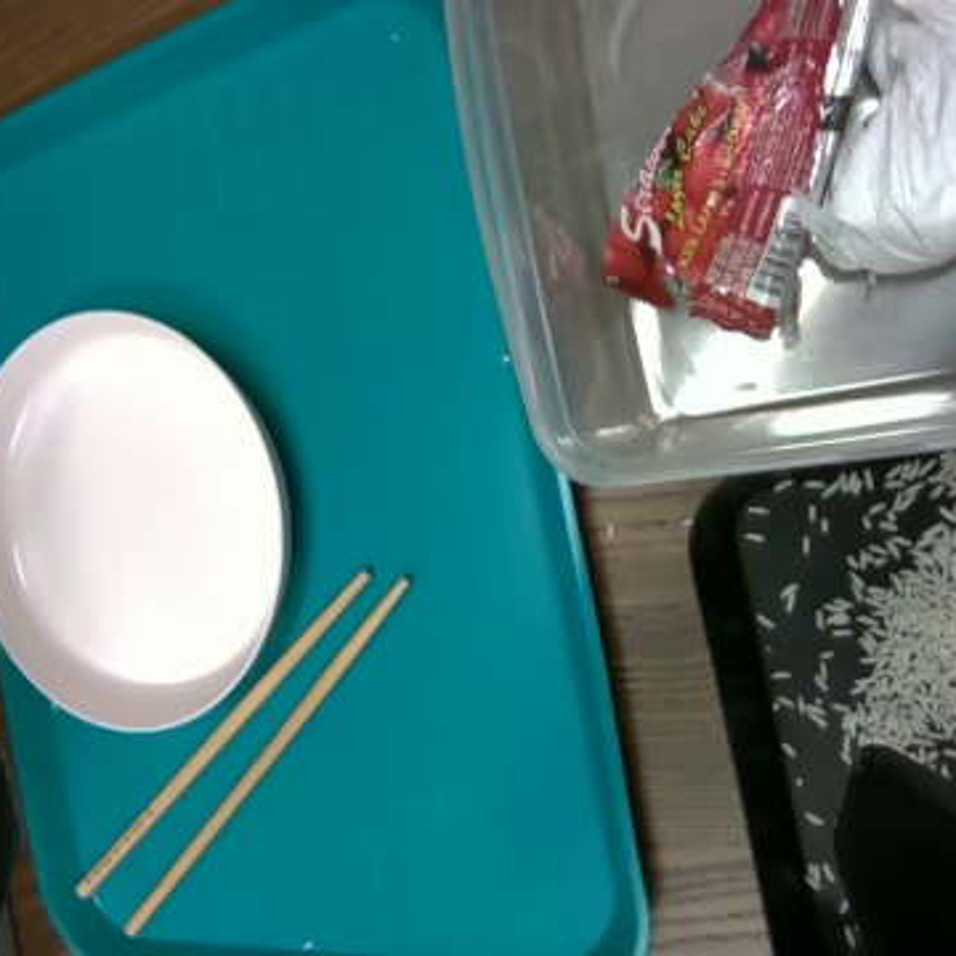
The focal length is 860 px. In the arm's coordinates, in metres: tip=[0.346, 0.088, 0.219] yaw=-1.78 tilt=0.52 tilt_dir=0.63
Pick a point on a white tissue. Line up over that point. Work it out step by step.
White tissue: at (952, 158)
Spot straight below the gripper: (676, 522)
Offset right in the picture ≈ 0.072 m
Offset up in the picture ≈ 0.107 m
Picture right, in the arm's axes = (cos(yaw), sin(yaw)) = (cos(-1.78), sin(-1.78)) = (-0.208, -0.978)
Picture up, in the arm's axes = (-sin(yaw), cos(yaw)) = (0.978, -0.208)
Move = offset right × picture right + offset up × picture up = 0.072 × (-0.208, -0.978) + 0.107 × (0.978, -0.208) = (0.090, -0.093) m
Goal = tip + move = (0.346, 0.088) + (0.090, -0.093) = (0.436, -0.005) m
Distance to move = √(0.090² + (-0.093)²) = 0.129 m
Lined up before the move (within 0.02 m)? 0.129 ≥ 0.02, so no
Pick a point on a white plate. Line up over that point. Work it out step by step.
White plate: at (126, 513)
Spot straight below the gripper: (676, 522)
Offset right in the picture ≈ -0.250 m
Offset up in the picture ≈ -0.013 m
Picture right, in the arm's axes = (cos(yaw), sin(yaw)) = (cos(-1.78), sin(-1.78)) = (-0.208, -0.978)
Picture up, in the arm's axes = (-sin(yaw), cos(yaw)) = (0.978, -0.208)
Move = offset right × picture right + offset up × picture up = -0.250 × (-0.208, -0.978) + (-0.013) × (0.978, -0.208) = (0.039, 0.247) m
Goal = tip + move = (0.346, 0.088) + (0.039, 0.247) = (0.385, 0.335) m
Distance to move = √(0.039² + 0.247²) = 0.250 m
Lined up before the move (within 0.02 m)? 0.250 ≥ 0.02, so no
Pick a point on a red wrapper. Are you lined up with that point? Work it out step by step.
Red wrapper: at (705, 242)
Spot straight below the gripper: (676, 522)
Offset right in the picture ≈ 0.009 m
Offset up in the picture ≈ 0.092 m
Picture right, in the arm's axes = (cos(yaw), sin(yaw)) = (cos(-1.78), sin(-1.78)) = (-0.208, -0.978)
Picture up, in the arm's axes = (-sin(yaw), cos(yaw)) = (0.978, -0.208)
Move = offset right × picture right + offset up × picture up = 0.009 × (-0.208, -0.978) + 0.092 × (0.978, -0.208) = (0.088, -0.028) m
Goal = tip + move = (0.346, 0.088) + (0.088, -0.028) = (0.434, 0.060) m
Distance to move = √(0.088² + (-0.028)²) = 0.092 m
Lined up (within 0.02 m)? 0.092 ≥ 0.02, so no
